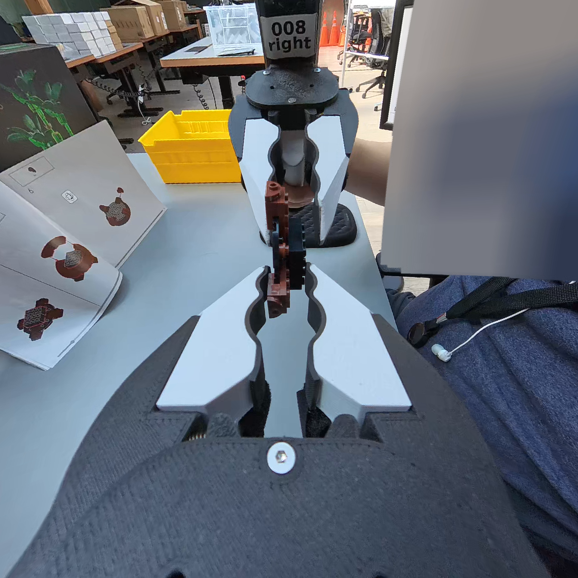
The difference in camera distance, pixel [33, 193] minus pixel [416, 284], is -99.1 centimetres.
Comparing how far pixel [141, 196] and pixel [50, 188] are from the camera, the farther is pixel [141, 196].
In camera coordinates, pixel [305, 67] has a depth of 19.6 centimetres.
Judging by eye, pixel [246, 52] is 135.0 centimetres from the camera.
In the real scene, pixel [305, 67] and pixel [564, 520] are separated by 42.0 centimetres, point to point.
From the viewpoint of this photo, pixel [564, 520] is 19.5 centimetres away.
